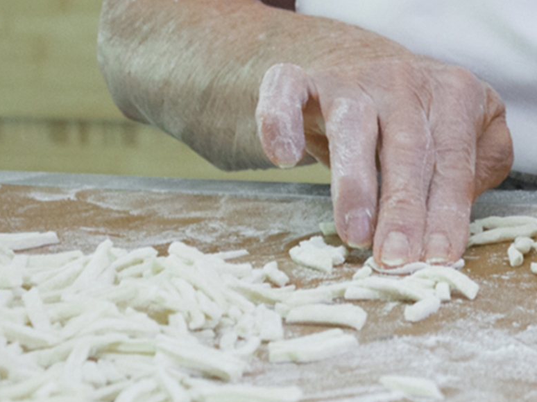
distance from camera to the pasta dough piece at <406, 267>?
51.6 cm
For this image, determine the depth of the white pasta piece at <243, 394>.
39.4 cm
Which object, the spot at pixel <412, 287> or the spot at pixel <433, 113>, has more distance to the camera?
the spot at pixel <433, 113>
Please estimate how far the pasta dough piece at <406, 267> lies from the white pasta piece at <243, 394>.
14.0 cm
